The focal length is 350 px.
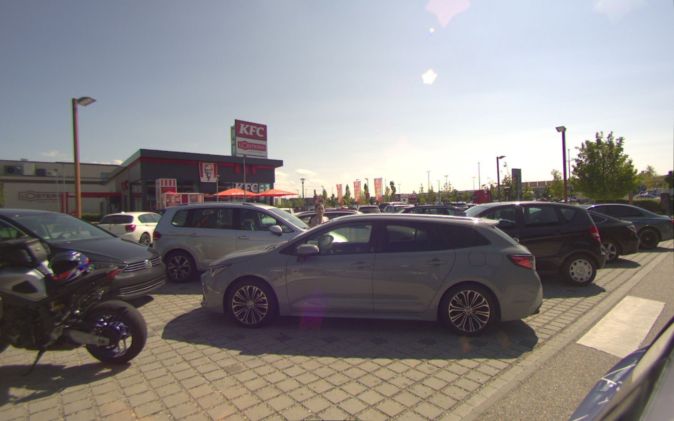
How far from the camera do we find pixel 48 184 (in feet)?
177

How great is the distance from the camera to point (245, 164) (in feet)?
127

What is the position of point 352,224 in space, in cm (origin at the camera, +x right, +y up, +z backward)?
(27, -24, -467)

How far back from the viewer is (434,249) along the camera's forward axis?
4.99 meters

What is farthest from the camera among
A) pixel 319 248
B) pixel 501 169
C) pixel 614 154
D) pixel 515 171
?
pixel 515 171

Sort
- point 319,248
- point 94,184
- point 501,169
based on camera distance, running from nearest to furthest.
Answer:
point 319,248, point 501,169, point 94,184

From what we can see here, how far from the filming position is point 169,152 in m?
32.4

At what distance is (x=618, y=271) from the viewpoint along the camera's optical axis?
7.77 m

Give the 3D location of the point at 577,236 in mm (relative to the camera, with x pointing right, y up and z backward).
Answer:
(4646, -544, -6605)

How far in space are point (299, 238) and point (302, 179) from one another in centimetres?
3187

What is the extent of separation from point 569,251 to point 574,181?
58.2 feet

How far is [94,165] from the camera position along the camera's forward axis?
6097cm

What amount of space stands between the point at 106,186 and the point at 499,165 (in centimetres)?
4937

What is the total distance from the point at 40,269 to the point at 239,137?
7342 cm

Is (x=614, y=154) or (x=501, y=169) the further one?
(x=501, y=169)

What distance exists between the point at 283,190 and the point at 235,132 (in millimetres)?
41134

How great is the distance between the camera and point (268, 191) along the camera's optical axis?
3536 centimetres

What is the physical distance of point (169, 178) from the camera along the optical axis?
110ft

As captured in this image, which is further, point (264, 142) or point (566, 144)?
point (264, 142)

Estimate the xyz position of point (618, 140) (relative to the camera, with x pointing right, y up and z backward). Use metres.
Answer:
(16.19, 3.61, -19.77)

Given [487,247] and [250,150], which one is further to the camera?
[250,150]

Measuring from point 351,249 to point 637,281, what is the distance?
5.73m

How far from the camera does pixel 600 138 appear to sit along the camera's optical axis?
19797 mm
